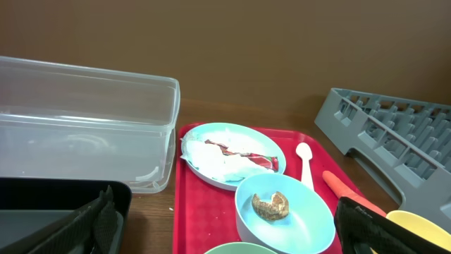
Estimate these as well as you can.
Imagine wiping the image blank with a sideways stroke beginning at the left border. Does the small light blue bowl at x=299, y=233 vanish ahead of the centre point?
No.
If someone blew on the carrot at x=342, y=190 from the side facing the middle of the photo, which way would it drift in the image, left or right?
Right.
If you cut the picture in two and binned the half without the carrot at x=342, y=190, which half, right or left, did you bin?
Left.
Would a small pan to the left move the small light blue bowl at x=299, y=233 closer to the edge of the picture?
Yes.
